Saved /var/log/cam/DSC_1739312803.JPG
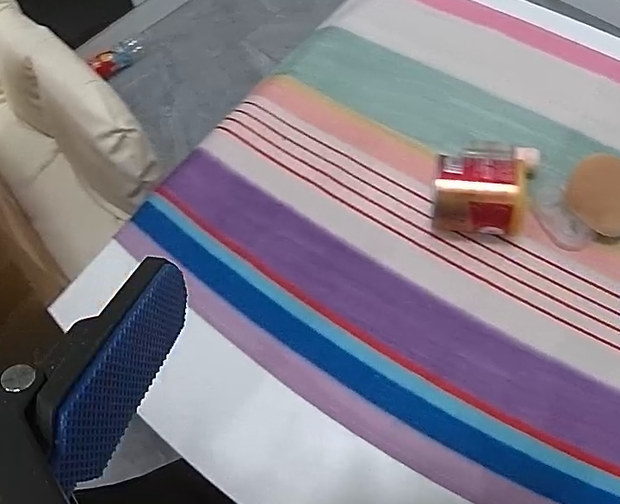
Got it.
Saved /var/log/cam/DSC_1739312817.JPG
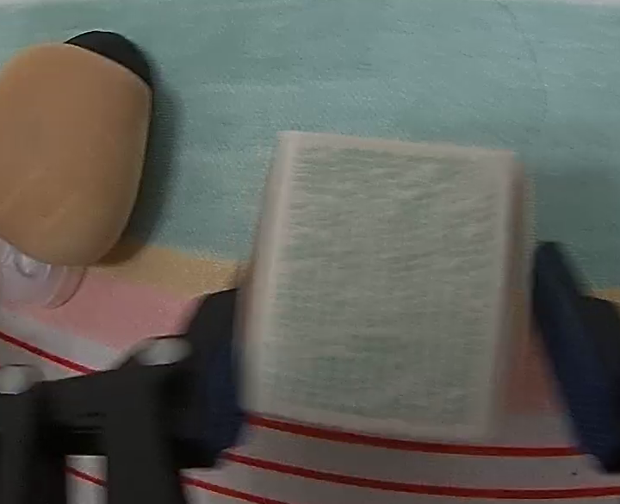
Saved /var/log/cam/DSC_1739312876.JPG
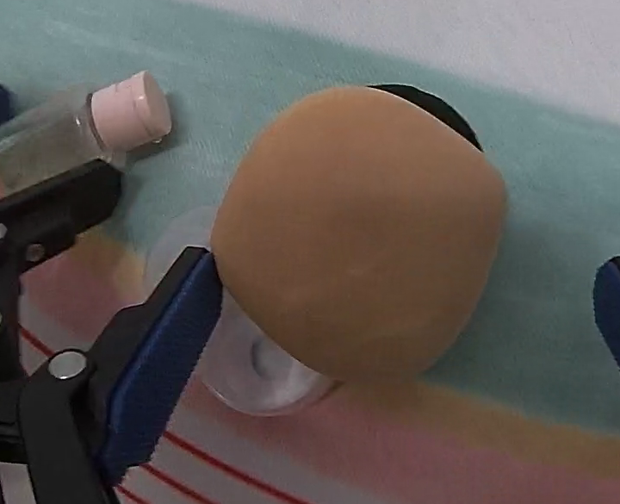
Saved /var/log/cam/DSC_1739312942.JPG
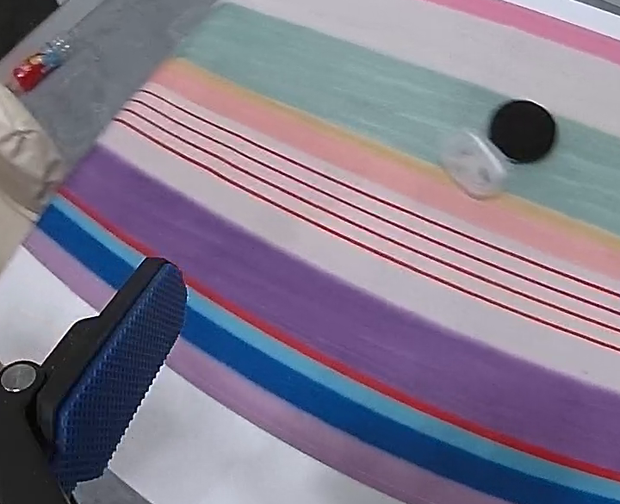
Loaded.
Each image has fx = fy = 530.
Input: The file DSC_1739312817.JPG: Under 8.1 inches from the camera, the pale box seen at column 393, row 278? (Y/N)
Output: Y
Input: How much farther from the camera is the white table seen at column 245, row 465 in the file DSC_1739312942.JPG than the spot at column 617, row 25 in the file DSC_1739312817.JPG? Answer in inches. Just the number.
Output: 7.3
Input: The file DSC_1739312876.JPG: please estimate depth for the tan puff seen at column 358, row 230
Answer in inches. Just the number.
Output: 4.0
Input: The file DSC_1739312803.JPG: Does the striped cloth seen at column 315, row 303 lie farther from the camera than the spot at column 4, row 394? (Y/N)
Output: Y
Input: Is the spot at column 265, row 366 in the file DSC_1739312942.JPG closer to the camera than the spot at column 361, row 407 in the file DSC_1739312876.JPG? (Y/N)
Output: N
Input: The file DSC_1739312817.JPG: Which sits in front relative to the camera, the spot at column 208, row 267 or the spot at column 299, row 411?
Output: spot at column 299, row 411
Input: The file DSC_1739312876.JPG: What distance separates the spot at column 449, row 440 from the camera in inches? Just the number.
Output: 4.8
